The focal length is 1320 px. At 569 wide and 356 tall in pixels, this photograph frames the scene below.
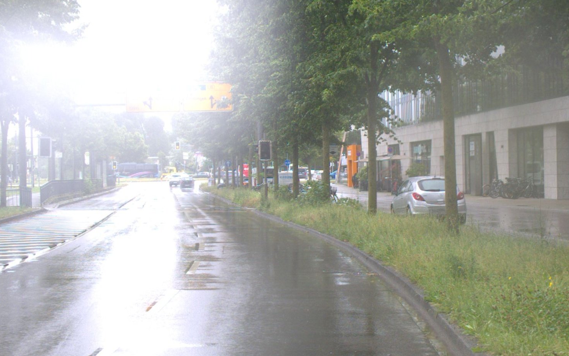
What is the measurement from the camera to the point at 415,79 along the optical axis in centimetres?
3455

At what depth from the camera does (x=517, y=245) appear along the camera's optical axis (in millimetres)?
19703

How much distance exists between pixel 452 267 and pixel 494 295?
3184 mm

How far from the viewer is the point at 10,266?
2220 cm

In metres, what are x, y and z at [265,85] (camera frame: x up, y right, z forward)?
(3.62, -0.74, 52.20)

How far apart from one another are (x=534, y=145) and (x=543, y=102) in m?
3.72

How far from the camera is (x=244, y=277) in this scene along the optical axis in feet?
260

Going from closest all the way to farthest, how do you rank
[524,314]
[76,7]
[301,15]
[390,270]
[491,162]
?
[524,314], [390,270], [301,15], [76,7], [491,162]

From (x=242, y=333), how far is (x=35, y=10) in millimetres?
35964

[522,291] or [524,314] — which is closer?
[524,314]

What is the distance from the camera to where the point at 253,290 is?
7896cm

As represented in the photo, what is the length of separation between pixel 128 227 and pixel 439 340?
65.8m

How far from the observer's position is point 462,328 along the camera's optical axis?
40.8 ft

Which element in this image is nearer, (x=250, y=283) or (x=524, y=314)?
(x=524, y=314)

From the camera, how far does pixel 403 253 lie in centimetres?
2096

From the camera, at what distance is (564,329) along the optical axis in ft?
35.3

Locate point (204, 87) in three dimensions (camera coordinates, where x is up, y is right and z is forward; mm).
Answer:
(5389, -4799, 78838)

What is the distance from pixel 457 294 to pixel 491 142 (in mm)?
62526

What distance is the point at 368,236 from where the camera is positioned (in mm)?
27556

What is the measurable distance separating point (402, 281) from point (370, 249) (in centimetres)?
559

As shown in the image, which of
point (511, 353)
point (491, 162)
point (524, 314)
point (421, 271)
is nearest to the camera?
point (511, 353)

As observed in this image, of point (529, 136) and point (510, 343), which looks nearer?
point (510, 343)

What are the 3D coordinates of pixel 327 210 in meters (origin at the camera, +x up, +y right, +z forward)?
(-0.98, 1.28, 39.38)
